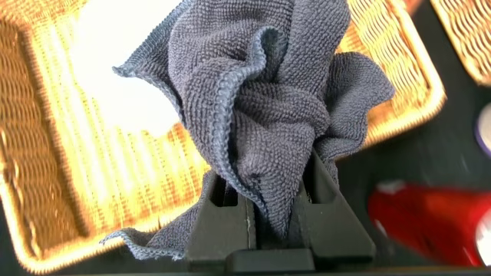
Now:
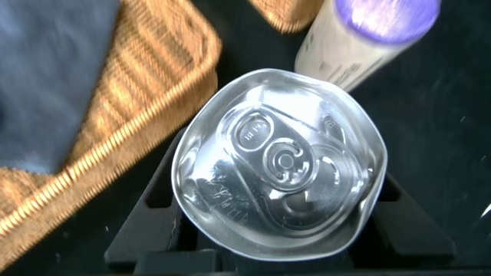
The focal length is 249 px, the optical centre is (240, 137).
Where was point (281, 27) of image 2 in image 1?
[481, 80]
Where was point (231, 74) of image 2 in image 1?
hidden
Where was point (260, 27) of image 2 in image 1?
[455, 74]
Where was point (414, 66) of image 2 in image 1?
out of view
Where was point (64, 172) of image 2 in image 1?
hidden
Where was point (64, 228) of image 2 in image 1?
hidden
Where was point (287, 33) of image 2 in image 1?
[485, 86]
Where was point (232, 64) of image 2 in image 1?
hidden
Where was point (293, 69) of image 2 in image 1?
[477, 122]
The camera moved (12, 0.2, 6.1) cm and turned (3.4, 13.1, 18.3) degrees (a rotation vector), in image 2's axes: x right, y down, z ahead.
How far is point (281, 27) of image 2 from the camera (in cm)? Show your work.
Match in image 1: (481, 80)
Lens distortion: small
Without the rotation = (481, 80) rotated by (-3.4, -13.1, -18.3) degrees = (366, 50)
Shift in x = 366 - 281 = 85 px
Pixels from centre = 366 - 240 = 126 px
Depth = (focal length · move right - pixels from centre · move ahead) / shift = (249 · 12 - 126 · 6.1) / 85 = (2988 - 768.6) / 85 = 2219.4 / 85 = 26.1 cm
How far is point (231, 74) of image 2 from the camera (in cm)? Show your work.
Match in image 1: hidden, so can't triangulate
Depth ≈ 24.9 cm
